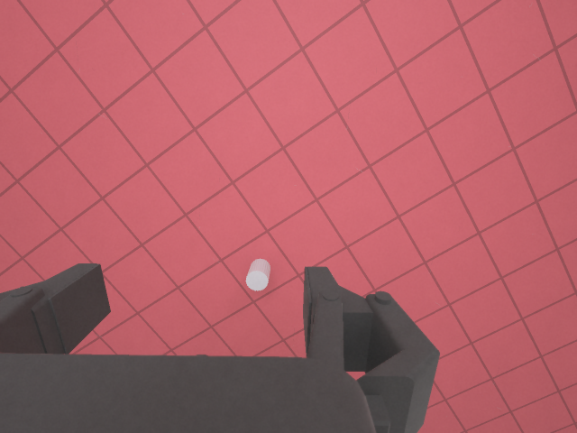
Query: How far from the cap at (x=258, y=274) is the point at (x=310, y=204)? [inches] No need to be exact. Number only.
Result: 3
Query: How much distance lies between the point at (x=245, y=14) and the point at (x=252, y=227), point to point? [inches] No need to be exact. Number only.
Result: 7
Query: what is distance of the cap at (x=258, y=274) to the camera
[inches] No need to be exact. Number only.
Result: 10
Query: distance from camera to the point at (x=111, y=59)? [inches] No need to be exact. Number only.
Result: 9
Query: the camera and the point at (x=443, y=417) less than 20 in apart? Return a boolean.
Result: True
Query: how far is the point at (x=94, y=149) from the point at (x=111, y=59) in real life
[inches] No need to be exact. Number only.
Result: 3
